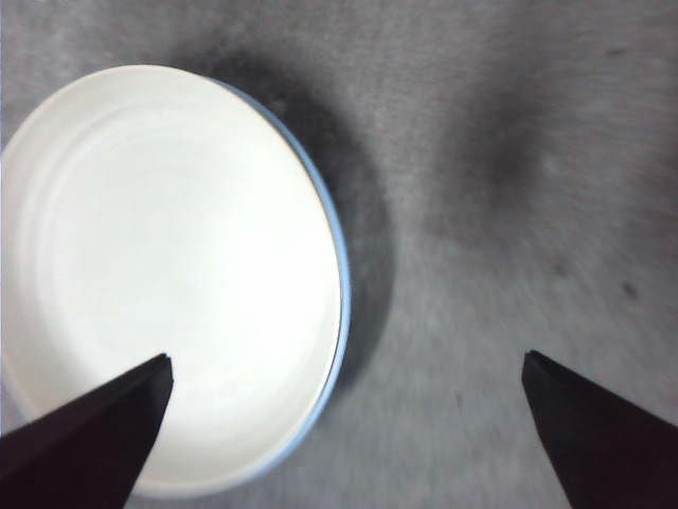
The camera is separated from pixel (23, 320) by 27.2 cm.
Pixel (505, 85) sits 18.9 cm from the camera.
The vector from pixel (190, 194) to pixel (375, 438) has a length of 14.9 cm.
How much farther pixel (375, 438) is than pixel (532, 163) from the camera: 3.2 cm.
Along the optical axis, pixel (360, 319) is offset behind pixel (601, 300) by 3.8 cm.
